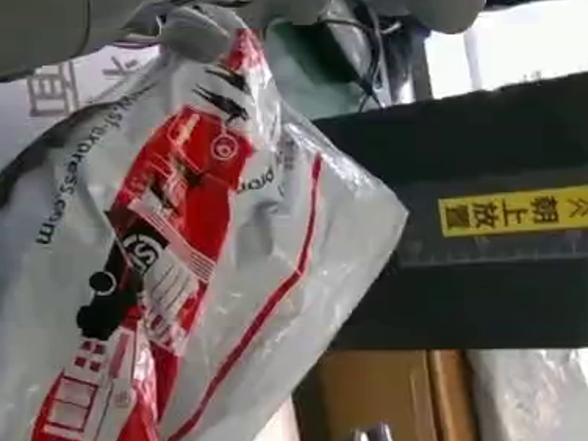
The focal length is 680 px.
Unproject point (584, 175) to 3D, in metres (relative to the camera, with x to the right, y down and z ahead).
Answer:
(0.152, -0.023, 0.351)

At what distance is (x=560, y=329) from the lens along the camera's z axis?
37.2cm

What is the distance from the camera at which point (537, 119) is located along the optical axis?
35.8 cm

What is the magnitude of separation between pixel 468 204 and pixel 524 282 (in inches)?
2.08

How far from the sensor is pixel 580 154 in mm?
350

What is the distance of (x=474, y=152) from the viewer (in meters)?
0.376

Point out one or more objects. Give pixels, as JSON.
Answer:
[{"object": "parcel", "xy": [157, 302]}]

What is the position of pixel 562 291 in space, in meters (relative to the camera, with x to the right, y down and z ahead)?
(0.145, 0.038, 0.367)

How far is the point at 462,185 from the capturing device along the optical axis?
0.383 m

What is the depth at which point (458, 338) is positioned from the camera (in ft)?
1.316

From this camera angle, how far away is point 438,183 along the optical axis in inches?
15.33

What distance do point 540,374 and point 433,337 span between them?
16.8 centimetres

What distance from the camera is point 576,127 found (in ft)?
1.144

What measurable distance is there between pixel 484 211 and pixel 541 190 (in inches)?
1.33
